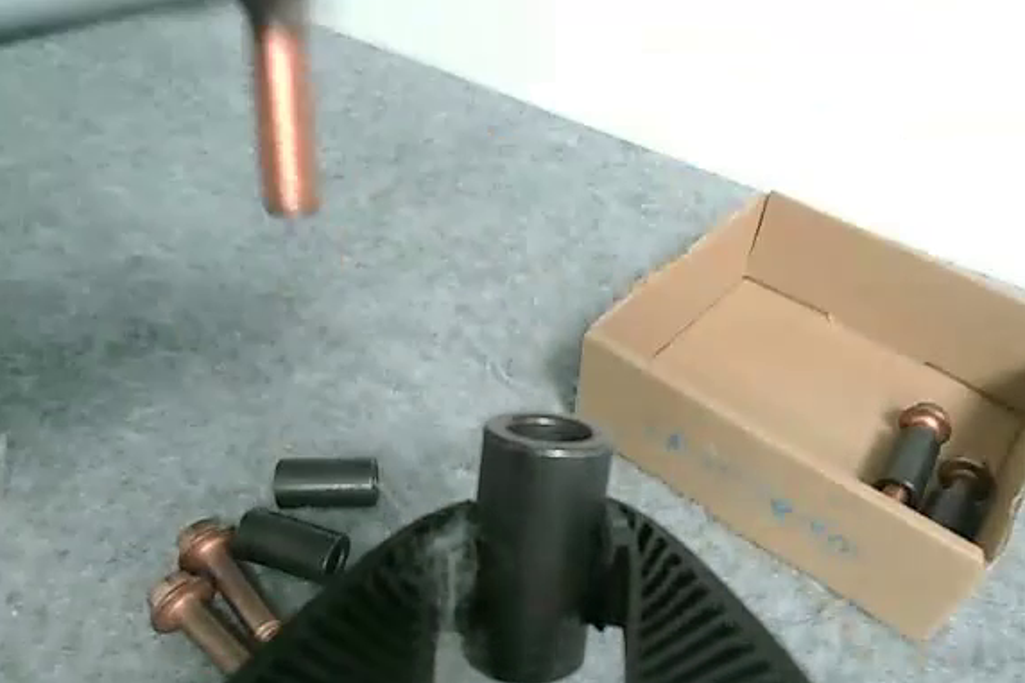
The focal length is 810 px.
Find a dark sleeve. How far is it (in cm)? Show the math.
Pixel: (540, 540)
Edge pixels: (479, 541), (601, 558)
Size in the image = √((601 − 479)² + (558 − 541)²) = 123 px
Physical size ≈ 1.8 cm
Distance = focal length × physical size / size in the image = 810 × 1.8 / 123 = 11.9 cm
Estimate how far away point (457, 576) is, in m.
0.107
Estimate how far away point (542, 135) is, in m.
0.522
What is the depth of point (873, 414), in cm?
35.4
